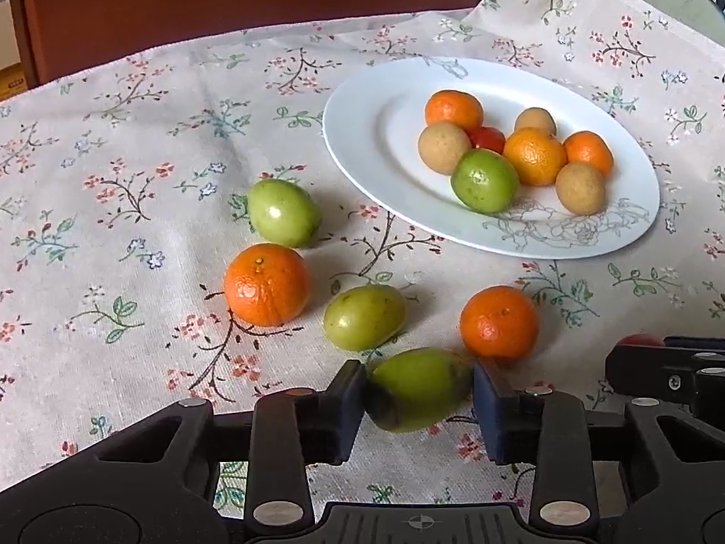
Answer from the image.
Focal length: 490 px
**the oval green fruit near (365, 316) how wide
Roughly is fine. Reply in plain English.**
Roughly 31 millimeters.

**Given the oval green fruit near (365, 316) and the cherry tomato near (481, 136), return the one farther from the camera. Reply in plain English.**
The more distant is the cherry tomato.

